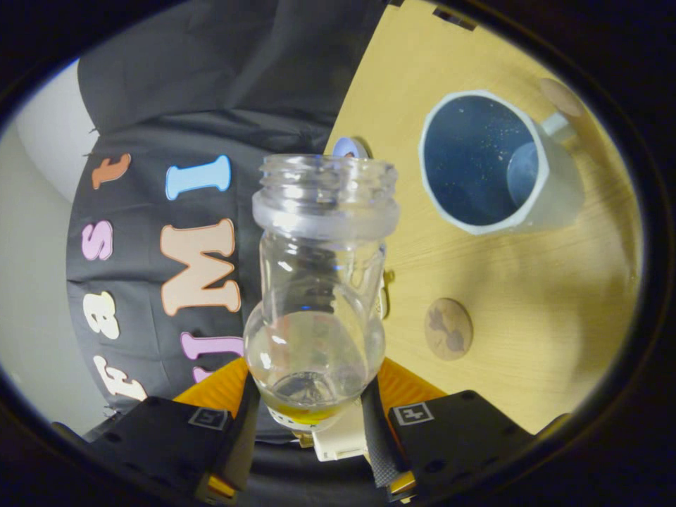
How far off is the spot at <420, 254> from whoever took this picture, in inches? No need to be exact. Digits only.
12
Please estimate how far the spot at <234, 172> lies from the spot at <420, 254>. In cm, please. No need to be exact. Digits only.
79
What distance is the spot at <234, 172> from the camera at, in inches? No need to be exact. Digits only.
31
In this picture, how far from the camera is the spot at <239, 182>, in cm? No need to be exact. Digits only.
78
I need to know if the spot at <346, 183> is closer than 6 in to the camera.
yes
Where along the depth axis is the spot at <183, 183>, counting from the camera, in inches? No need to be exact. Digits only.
29
